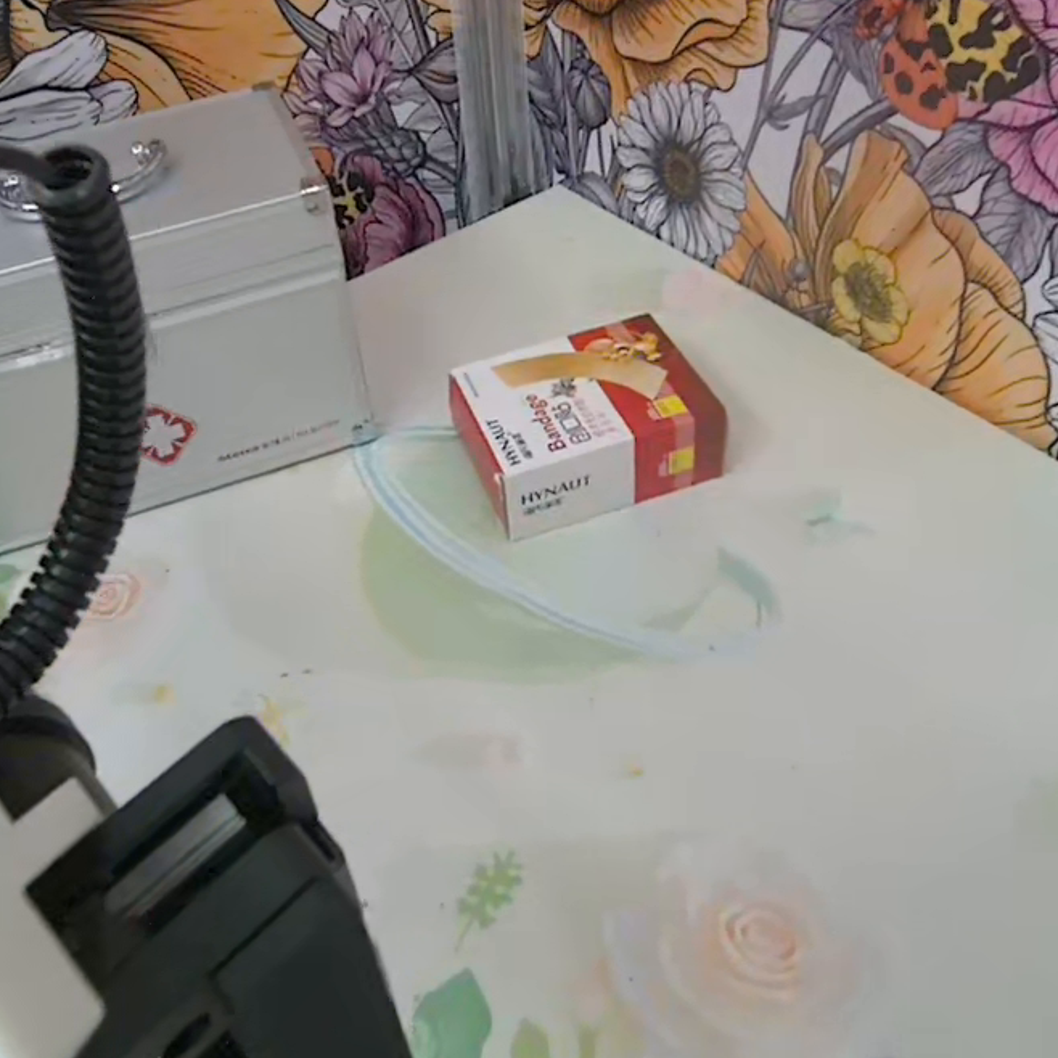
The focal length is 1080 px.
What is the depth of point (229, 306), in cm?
59.4
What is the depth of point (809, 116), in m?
0.65
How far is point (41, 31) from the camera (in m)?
0.67
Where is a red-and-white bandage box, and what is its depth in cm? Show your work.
Pixel: (589, 418)
Endpoints: (471, 459), (708, 385)
Size in the image = √((708 − 471)² + (459 − 385)²) = 248 px
Physical size ≈ 13.9 cm
Distance from the camera = focal length × physical size ÷ size in the image = 1080 × 13.9 ÷ 248 = 60.5 cm
